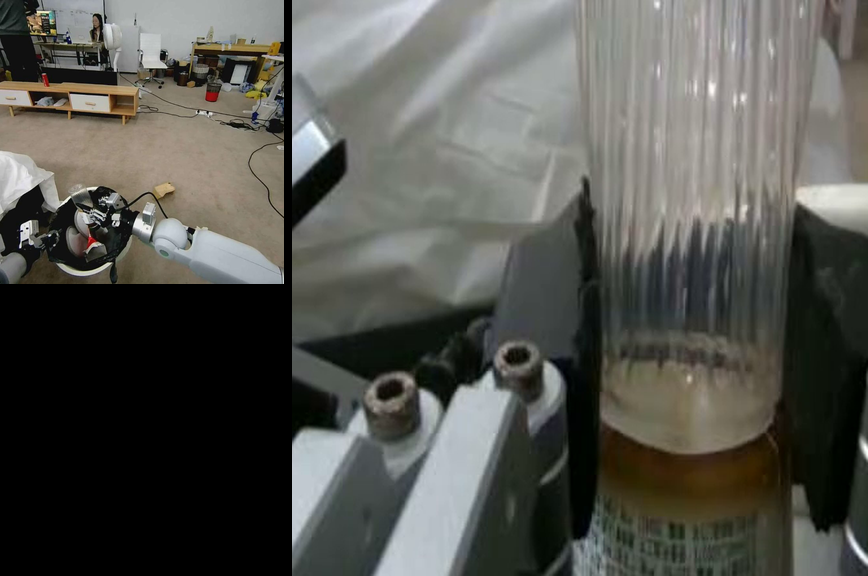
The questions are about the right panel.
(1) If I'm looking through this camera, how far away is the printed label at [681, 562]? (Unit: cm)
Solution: 11.0 cm.
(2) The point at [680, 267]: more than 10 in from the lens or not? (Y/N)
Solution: N.
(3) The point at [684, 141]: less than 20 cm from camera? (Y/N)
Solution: Y.
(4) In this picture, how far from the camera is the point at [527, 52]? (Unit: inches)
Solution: 17.8 in.
